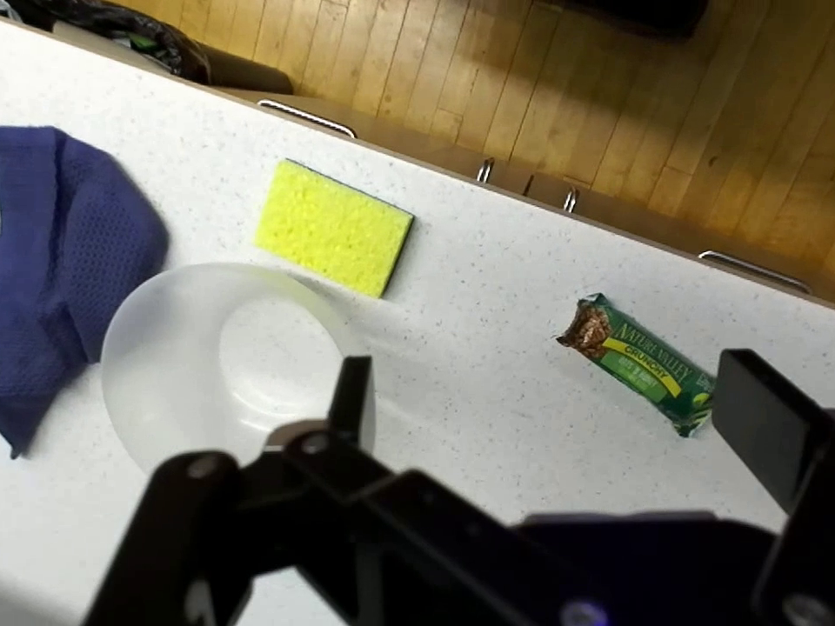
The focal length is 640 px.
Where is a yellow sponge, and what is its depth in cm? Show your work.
Pixel: (334, 229)
Edge pixels: (265, 199), (398, 259)
Apparent size = √((398 − 265)² + (259 − 199)²) = 146 px
Actual size ≈ 11.3 cm
Distance from the camera = focal length × actual size / apparent size = 640 × 11.3 / 146 = 49.5 cm
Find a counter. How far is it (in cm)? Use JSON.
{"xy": [455, 391], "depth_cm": 52.3}
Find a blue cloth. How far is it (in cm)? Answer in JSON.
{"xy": [50, 270], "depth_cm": 51.2}
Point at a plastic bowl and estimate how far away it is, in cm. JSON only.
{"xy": [164, 374], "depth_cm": 52.6}
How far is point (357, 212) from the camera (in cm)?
48.2
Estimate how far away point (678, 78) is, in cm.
118.6
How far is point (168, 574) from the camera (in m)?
0.086
